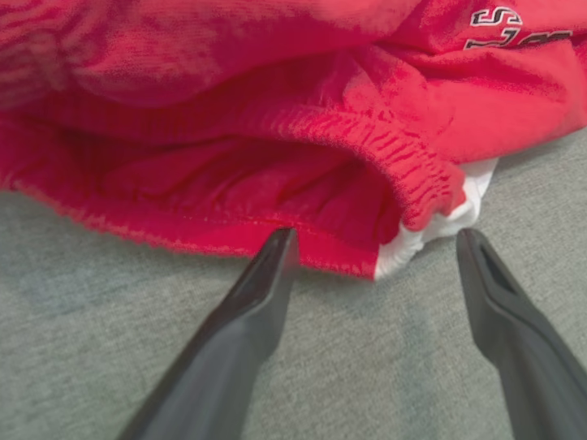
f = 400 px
(1) Does the gap between the lens and the point at (418, 110) exceed 0.3 meters? Answer yes or no.
Solution: no
(2) Distance of the point at (417, 274) from the lens? Tell me briefly.
Solution: Approximately 0.123 meters.
(3) Give me the range from the camera to the point at (226, 388). Tell me briefly.
Solution: Looks like 0.071 meters.
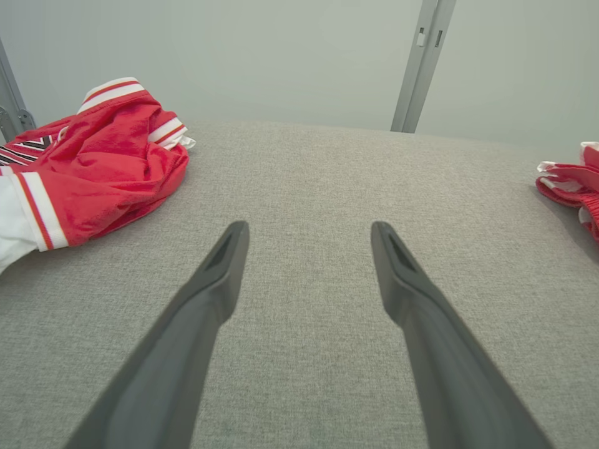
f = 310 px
(4) Does the gap between the lens and the point at (418, 168) exceed 0.2 meters? Answer yes or no.
Solution: yes
(5) Distance of the point at (30, 328) from the lens? Tell me briefly.
Solution: Approximately 0.177 meters.
(6) Give me the range from the camera to the point at (90, 348). Tell me briefly.
Solution: Looks like 0.174 meters.
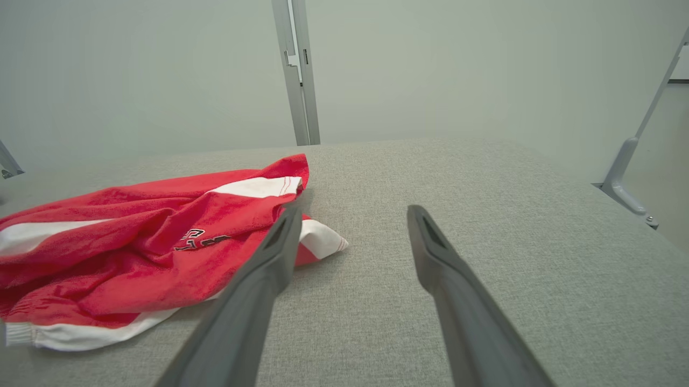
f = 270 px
(7) Does the gap between the lens and the point at (124, 148) exceed 0.34 meters? Answer yes or no.
Solution: yes
(8) Distance of the point at (336, 373) from the lens? Tell me briefly.
Solution: Approximately 0.173 meters.
(9) Give me the range from the camera to the point at (470, 339). Tell me briefly.
Solution: Looks like 0.061 meters.
